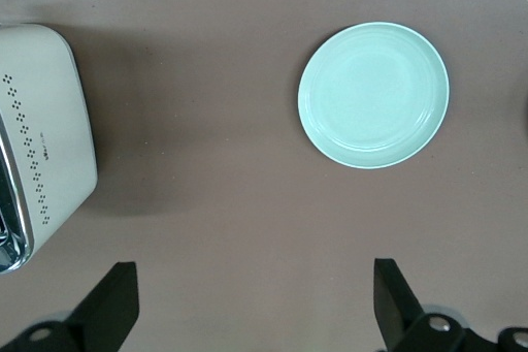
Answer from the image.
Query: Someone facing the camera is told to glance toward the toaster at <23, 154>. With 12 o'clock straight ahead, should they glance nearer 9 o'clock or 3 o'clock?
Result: 3 o'clock.
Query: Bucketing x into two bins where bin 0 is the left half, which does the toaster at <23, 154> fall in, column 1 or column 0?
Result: Column 0.
